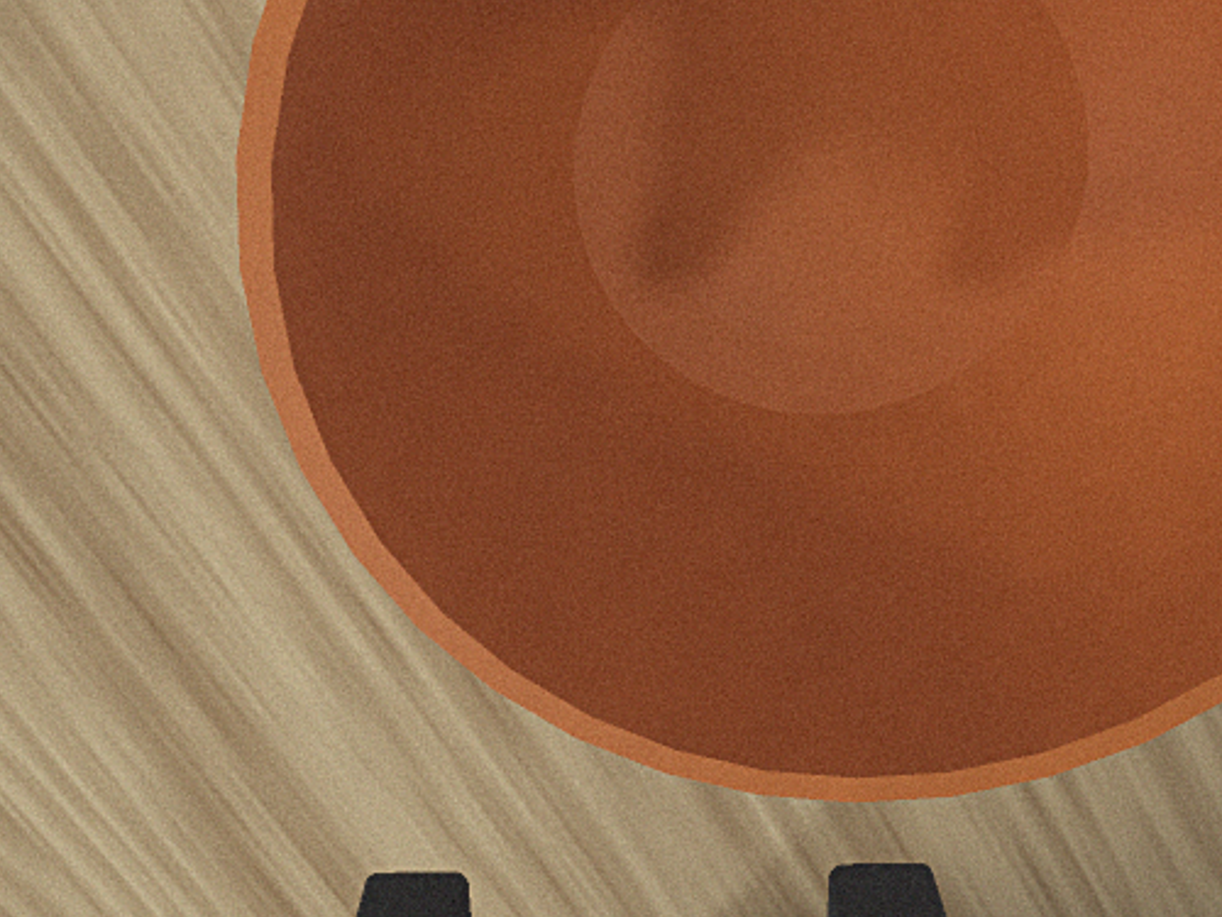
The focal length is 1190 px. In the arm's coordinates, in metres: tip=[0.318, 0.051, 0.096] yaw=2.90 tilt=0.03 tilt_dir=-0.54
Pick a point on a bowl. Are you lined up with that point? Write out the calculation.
Bowl: pixel (900, 231)
Spot straight below the gripper: (655, 581)
Error right in the image ≈ 0.029 m
Error up in the image ≈ 0.035 m
Image right, in the arm's axes = (cos(yaw), sin(yaw)) = (cos(2.90), sin(2.90)) = (-0.971, 0.239)
Image up, in the arm's axes = (-sin(yaw), cos(yaw)) = (-0.239, -0.971)
Move = error right × image right + error up × image up = 0.029 × (-0.971, 0.239) + 0.035 × (-0.239, -0.971) = (-0.037, -0.027) m
Target = tip + move = (0.318, 0.051) + (-0.037, -0.027) = (0.281, 0.024) m
Length of the move = √((-0.037)² + (-0.027)²) = 0.046 m
Lined up (within 0.02 m)? 0.046 ≥ 0.02, so no
